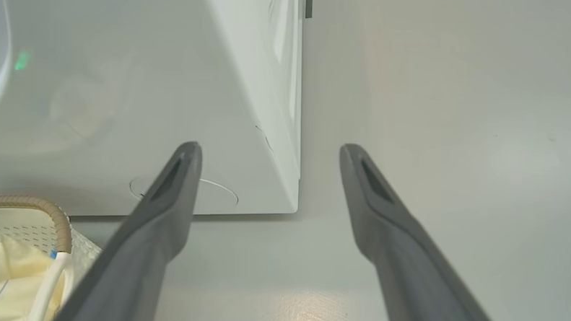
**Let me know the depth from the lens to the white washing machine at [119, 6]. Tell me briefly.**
Approximately 14.8cm.

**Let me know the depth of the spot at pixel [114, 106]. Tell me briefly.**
Approximately 21.4cm.

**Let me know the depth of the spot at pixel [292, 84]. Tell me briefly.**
Approximately 38.4cm.

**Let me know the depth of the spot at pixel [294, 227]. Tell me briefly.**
Approximately 40.3cm.

